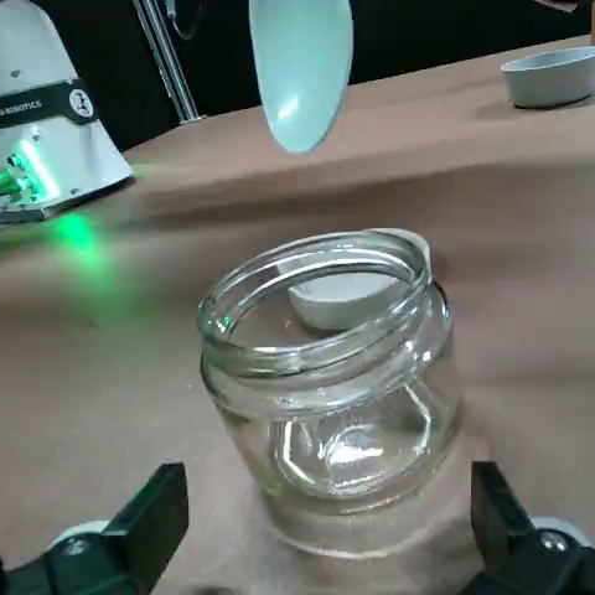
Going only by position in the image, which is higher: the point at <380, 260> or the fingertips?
the point at <380, 260>
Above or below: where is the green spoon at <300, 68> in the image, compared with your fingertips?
above
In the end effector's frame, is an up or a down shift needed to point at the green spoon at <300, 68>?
up
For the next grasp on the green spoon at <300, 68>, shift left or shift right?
left
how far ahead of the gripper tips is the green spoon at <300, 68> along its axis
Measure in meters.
0.232m
